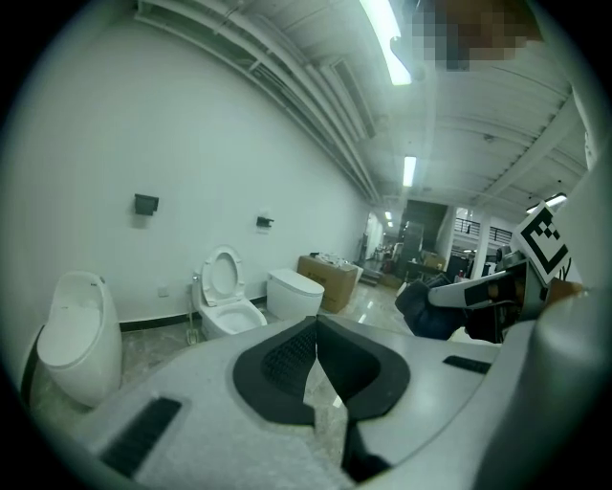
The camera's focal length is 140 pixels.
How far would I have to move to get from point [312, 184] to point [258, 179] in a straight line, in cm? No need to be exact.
99 centimetres.
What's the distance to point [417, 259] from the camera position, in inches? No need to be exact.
145 inches.
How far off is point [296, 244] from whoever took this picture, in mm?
2217 millimetres.
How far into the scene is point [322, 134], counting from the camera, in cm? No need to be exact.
199 centimetres.
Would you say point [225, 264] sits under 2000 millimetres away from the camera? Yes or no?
Yes.
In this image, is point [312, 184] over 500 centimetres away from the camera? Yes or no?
No.
